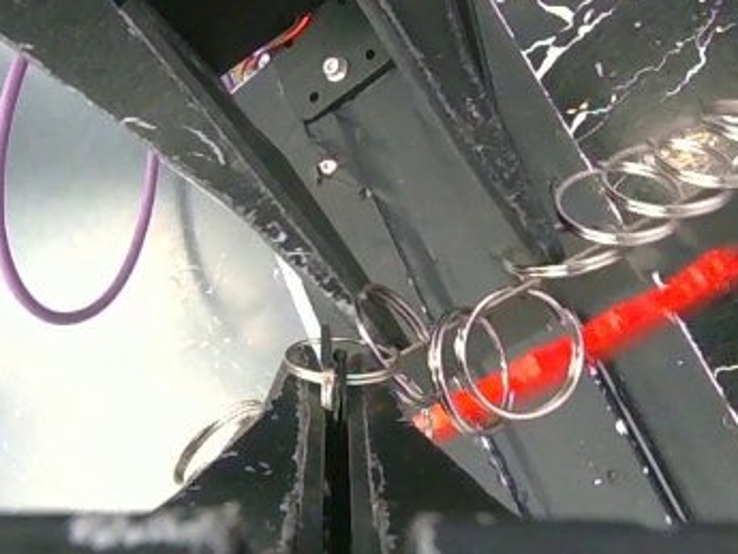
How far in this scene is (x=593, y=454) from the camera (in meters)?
0.380

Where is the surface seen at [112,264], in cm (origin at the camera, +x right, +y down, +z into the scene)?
(-16.6, -0.8, 53.8)

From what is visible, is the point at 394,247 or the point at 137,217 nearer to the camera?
the point at 394,247

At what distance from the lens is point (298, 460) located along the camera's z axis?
9.6 centimetres

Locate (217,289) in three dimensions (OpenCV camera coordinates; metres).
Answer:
(-0.090, 0.007, 0.494)

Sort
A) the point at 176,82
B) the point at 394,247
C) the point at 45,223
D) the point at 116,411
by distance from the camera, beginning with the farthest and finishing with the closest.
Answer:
the point at 45,223 > the point at 116,411 > the point at 394,247 > the point at 176,82

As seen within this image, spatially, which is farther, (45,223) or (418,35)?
(45,223)

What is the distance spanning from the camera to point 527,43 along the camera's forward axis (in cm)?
41.9

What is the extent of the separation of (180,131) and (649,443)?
0.301 metres

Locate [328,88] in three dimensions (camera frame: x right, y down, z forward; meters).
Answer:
(-0.023, -0.105, 0.463)

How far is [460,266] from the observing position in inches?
16.51

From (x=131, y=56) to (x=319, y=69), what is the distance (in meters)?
0.349

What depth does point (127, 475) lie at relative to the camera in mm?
511

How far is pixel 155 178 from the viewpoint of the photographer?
514 mm

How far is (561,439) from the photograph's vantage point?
0.386 meters

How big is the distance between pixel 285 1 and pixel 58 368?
438 mm

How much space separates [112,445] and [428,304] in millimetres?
231

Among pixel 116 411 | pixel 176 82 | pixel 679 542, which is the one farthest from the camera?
pixel 116 411

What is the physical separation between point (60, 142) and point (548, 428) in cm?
38.7

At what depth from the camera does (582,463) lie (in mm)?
381

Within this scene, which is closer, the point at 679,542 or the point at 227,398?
the point at 679,542

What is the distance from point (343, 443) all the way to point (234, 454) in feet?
0.063

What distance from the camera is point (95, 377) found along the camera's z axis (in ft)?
1.751
